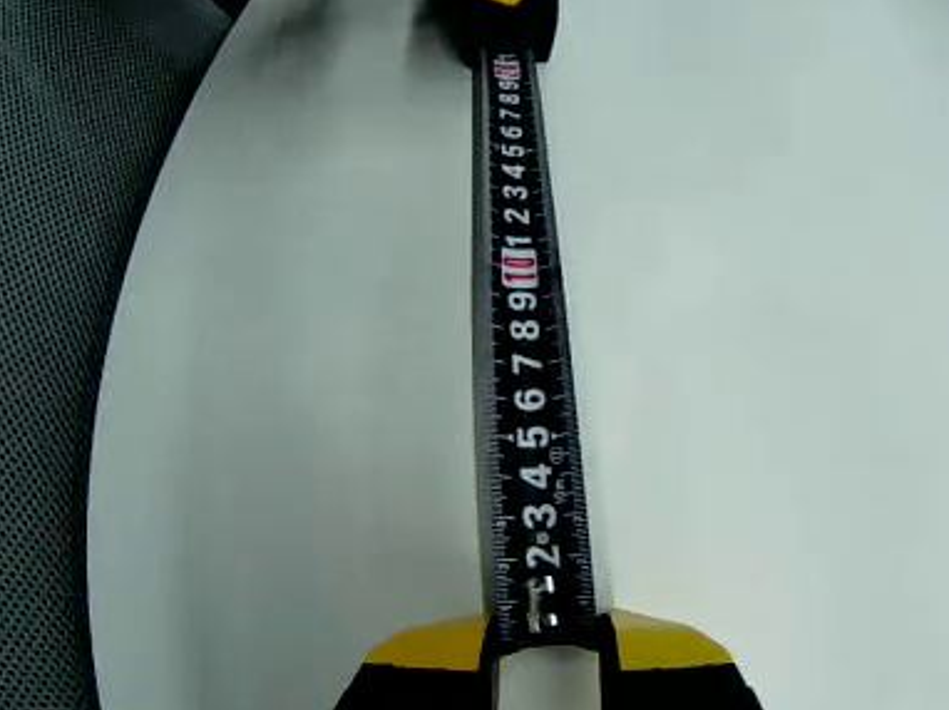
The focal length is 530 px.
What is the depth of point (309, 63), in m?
0.212
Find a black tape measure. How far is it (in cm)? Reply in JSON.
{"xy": [530, 472], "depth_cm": 12.9}
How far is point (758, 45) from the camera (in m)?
0.209
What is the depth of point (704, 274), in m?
0.160
